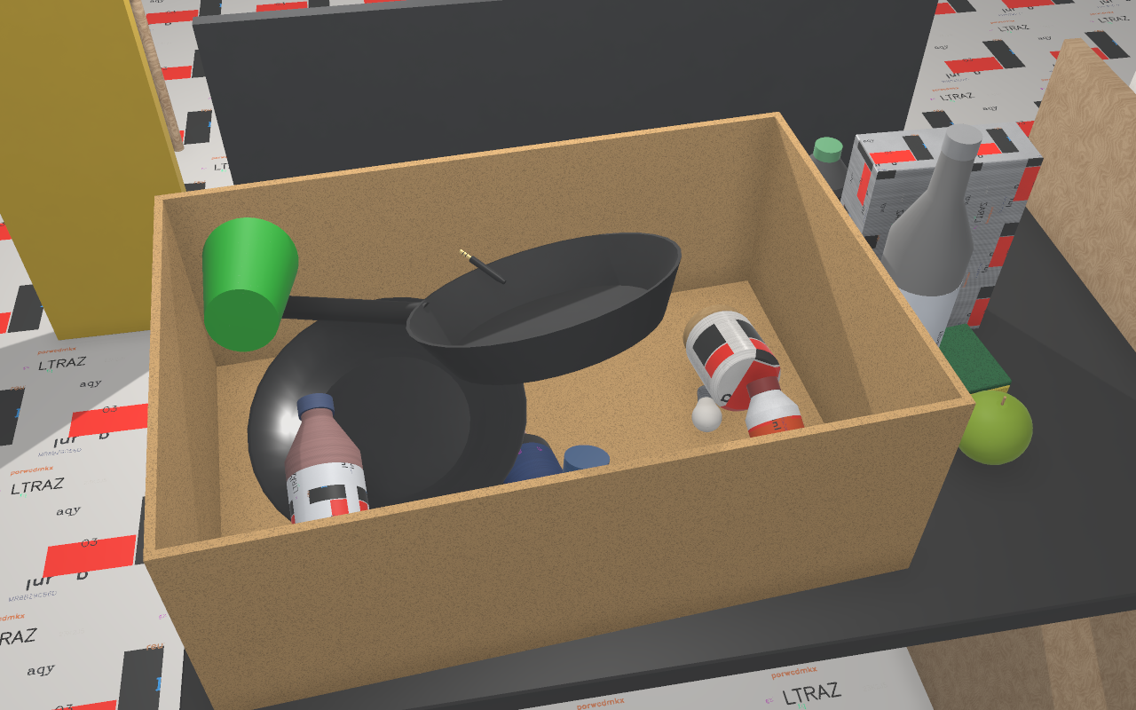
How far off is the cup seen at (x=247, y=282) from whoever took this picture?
893mm
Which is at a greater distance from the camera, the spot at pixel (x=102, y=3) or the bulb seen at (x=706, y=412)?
The spot at pixel (x=102, y=3)
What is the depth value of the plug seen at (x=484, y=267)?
1015mm
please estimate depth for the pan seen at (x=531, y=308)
1006mm
